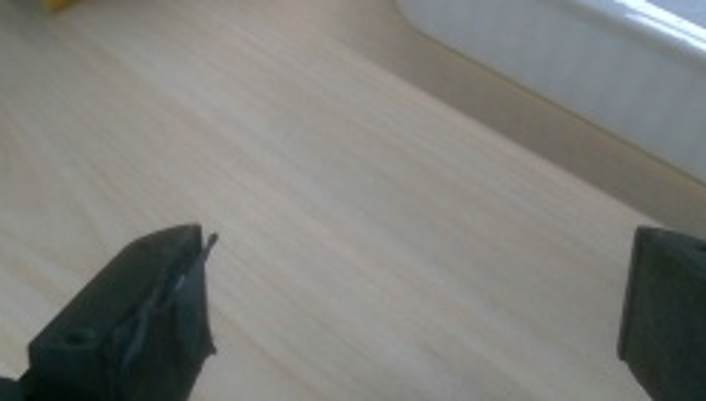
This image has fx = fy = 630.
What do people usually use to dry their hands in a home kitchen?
A hand towel
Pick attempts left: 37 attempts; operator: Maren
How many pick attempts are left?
37 attempts
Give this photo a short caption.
Open gripper above a tabletop
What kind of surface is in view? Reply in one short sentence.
It is a pale surface with a wood grain pattern.
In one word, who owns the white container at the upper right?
Unknown
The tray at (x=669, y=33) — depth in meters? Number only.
0.133
